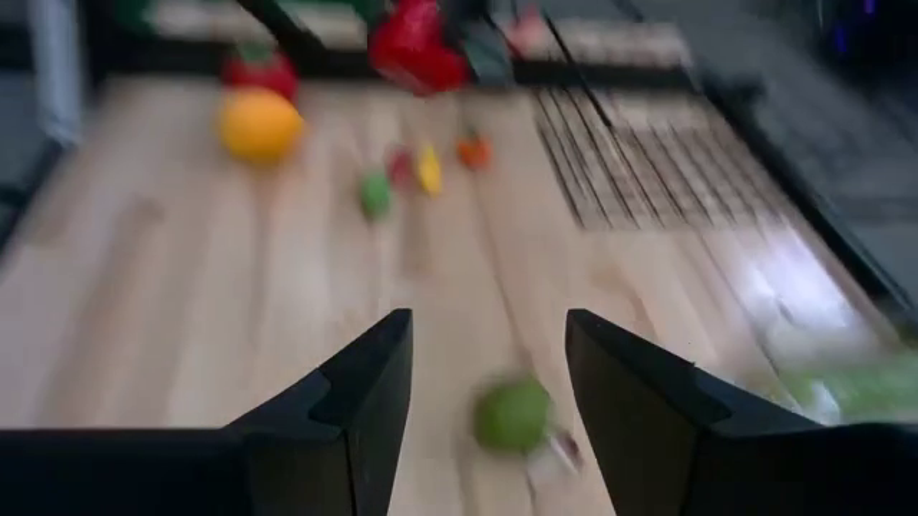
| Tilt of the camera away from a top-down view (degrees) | 40 |
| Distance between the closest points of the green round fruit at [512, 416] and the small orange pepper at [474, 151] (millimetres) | 244 |
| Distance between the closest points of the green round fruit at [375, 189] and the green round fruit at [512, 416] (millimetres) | 191 |
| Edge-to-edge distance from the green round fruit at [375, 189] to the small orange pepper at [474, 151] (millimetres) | 91 |
